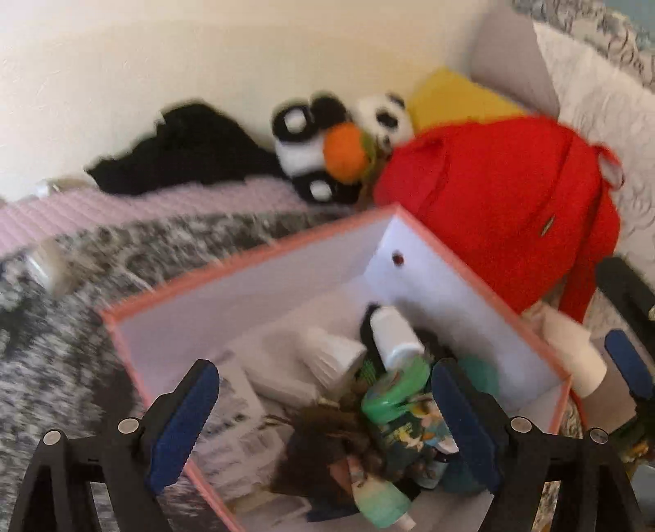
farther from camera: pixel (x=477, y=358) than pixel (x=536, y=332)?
No
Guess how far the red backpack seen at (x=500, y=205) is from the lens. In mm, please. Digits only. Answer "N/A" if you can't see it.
376
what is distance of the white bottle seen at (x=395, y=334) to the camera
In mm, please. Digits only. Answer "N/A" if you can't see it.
302
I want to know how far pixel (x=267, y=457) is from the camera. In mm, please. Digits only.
219
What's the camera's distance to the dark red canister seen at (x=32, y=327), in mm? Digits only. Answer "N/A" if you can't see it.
N/A
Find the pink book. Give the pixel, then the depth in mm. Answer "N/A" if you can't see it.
N/A
